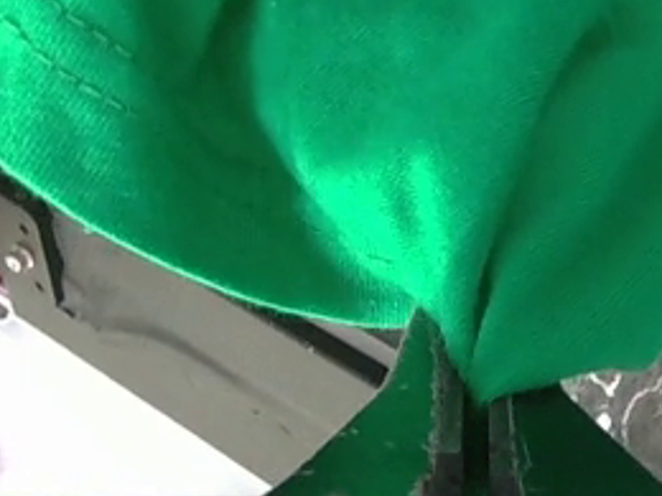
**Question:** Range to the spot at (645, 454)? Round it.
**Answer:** 32cm.

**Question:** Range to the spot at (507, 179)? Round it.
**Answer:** 12cm.

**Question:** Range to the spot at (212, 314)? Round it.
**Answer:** 45cm.

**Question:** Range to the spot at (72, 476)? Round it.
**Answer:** 70cm.

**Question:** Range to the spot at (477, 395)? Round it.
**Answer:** 11cm.

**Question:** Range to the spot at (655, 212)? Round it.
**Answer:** 14cm.

